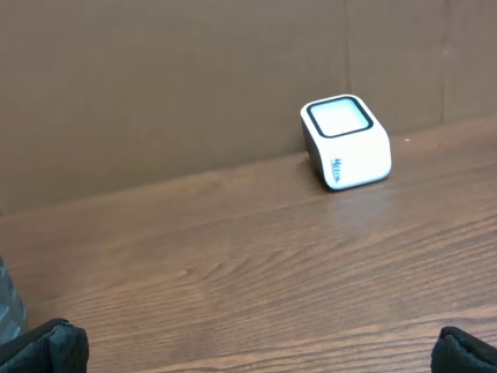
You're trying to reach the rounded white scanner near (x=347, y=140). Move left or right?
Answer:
right
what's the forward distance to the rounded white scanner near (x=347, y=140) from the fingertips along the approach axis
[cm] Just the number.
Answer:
38.9
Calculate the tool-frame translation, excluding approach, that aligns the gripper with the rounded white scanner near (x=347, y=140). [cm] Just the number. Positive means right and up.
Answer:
(11.6, -5.8)
